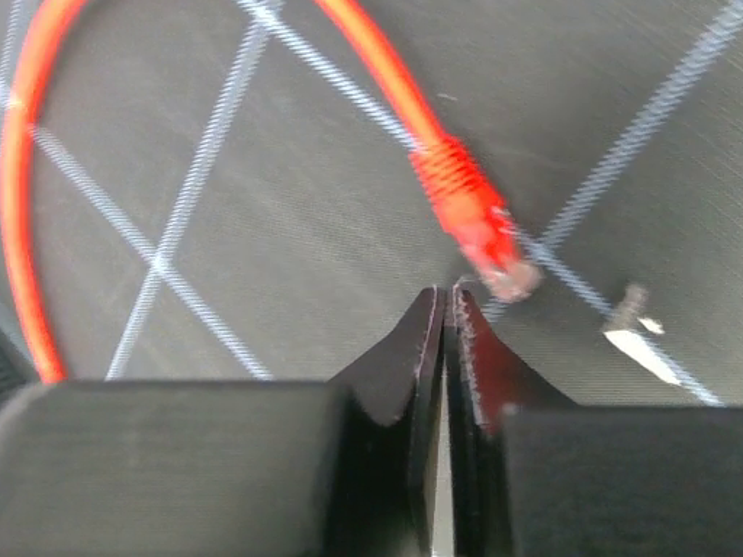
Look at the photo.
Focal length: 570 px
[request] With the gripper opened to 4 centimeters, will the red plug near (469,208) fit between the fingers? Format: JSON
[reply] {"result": true}
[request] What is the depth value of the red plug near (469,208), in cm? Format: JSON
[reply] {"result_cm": 14.2}
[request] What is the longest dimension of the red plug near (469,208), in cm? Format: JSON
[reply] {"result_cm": 4.5}
